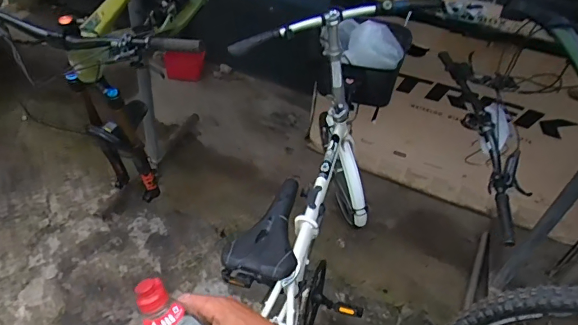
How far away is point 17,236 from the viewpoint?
1619 millimetres

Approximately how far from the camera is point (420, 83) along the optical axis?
6.408 ft

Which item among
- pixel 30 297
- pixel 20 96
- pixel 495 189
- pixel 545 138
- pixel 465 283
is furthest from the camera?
pixel 20 96

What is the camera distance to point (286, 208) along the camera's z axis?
94.1cm

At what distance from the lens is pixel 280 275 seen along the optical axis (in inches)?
32.10

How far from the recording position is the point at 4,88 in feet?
7.42

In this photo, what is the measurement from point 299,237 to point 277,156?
101.5 centimetres

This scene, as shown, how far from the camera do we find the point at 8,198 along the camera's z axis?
1.75 m

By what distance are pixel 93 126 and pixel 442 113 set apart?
142.1 centimetres

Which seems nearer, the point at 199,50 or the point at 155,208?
the point at 155,208

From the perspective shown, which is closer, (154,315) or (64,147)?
(154,315)

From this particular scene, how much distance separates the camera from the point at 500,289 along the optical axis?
1.63 m

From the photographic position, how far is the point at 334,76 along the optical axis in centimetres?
133.0

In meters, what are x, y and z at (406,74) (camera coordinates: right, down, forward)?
(0.528, -0.396, 2.006)

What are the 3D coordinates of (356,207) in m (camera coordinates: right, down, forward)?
(0.240, 0.162, 1.591)

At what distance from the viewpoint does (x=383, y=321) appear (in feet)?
5.14

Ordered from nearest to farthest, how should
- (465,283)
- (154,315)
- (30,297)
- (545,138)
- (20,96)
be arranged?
1. (154,315)
2. (30,297)
3. (465,283)
4. (545,138)
5. (20,96)

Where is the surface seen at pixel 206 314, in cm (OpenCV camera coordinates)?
(-9.3, 17.2, 50.5)

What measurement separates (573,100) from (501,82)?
1.635 ft

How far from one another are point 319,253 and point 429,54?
3.054 feet

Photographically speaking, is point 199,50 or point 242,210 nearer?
point 242,210

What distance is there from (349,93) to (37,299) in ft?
4.03

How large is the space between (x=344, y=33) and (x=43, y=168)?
1356mm
